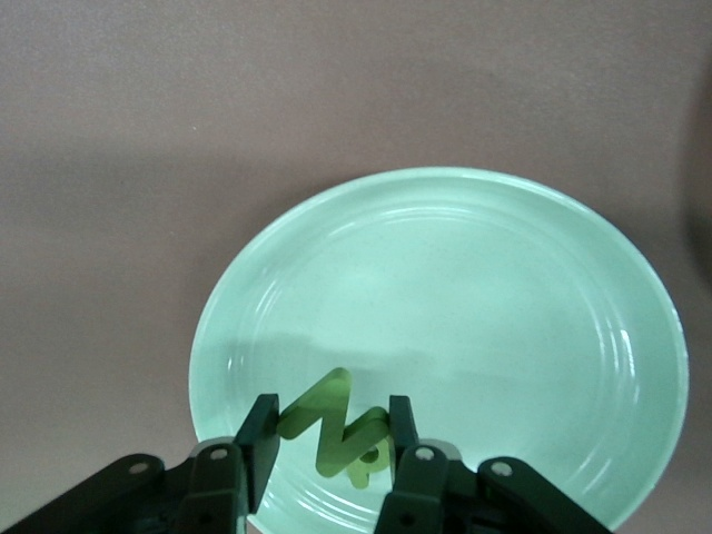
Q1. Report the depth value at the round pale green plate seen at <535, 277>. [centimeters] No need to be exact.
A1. 18 cm.

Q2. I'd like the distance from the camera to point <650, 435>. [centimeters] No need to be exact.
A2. 18 cm.

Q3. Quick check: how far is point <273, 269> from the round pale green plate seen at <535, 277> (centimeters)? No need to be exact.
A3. 11 cm.

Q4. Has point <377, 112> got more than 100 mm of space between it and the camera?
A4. Yes.

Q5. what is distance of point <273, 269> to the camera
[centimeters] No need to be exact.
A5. 17 cm.

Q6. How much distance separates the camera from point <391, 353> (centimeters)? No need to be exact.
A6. 19 cm.

